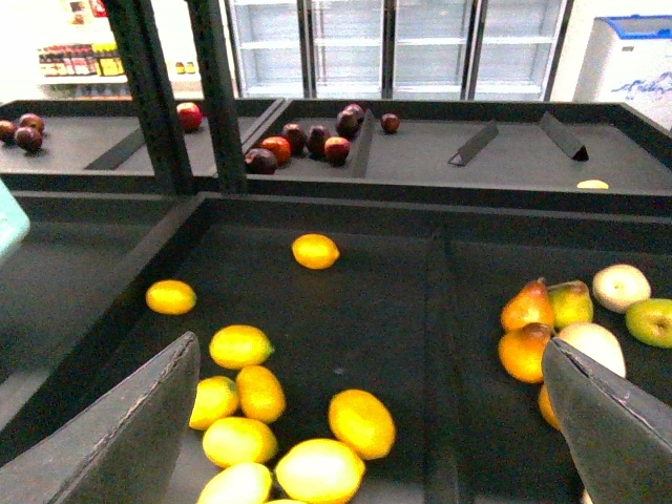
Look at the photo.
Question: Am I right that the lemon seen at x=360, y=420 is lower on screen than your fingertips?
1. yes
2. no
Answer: 1.

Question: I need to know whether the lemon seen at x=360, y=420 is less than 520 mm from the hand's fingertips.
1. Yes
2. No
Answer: 1.

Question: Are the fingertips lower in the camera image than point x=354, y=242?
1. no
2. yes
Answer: 2.

